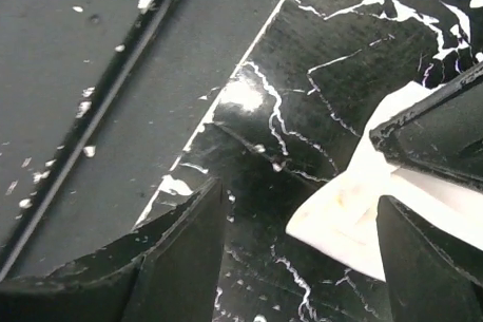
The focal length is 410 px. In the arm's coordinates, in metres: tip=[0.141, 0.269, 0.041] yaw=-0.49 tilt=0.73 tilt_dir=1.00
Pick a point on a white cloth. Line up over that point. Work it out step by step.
White cloth: pixel (334, 221)
Spot straight below the gripper: (293, 183)
Gap right in the picture ~ 0.019 m
Gap up in the picture ~ -0.018 m
Picture right, in the arm's axes = (cos(yaw), sin(yaw)) = (cos(-0.49), sin(-0.49)) = (0.882, -0.471)
Picture up, in the arm's axes = (-sin(yaw), cos(yaw)) = (0.471, 0.882)
Move = gap right * picture right + gap up * picture up = 0.019 * (0.882, -0.471) + (-0.018) * (0.471, 0.882) = (0.008, -0.025) m
Goal = tip + move = (0.141, 0.269) + (0.008, -0.025) = (0.149, 0.244) m
Length of the move = sqrt(0.008**2 + (-0.025)**2) = 0.026 m
Lined up before the move (within 0.02 m)? 0.026 >= 0.02, so no
